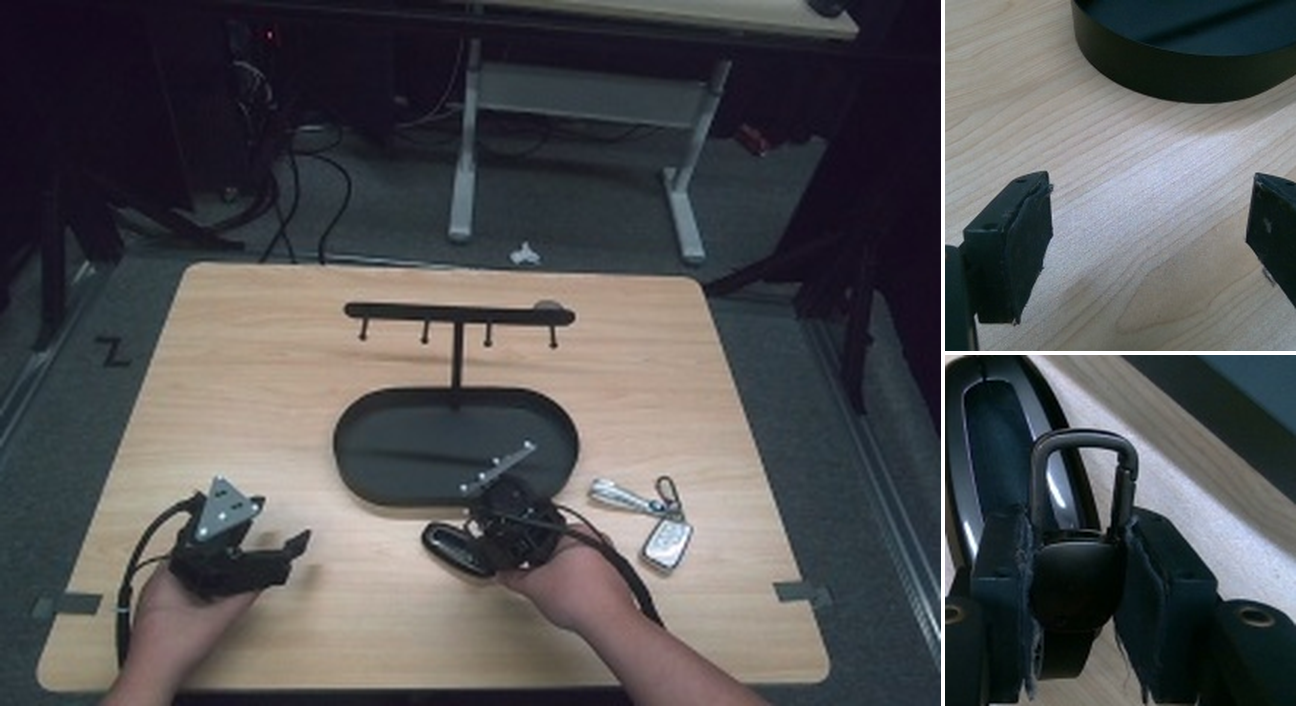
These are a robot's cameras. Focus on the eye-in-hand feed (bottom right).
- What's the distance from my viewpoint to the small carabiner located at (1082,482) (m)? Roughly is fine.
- 0.11 meters
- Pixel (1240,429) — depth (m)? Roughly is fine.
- 0.13 meters
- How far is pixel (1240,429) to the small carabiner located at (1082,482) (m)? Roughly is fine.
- 0.05 meters
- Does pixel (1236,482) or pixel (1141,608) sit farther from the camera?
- pixel (1236,482)
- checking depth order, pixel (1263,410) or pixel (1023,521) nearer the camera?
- pixel (1023,521)
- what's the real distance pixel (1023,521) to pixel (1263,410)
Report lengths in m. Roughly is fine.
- 0.06 meters
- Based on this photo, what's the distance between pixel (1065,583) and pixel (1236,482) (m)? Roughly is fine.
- 0.07 meters
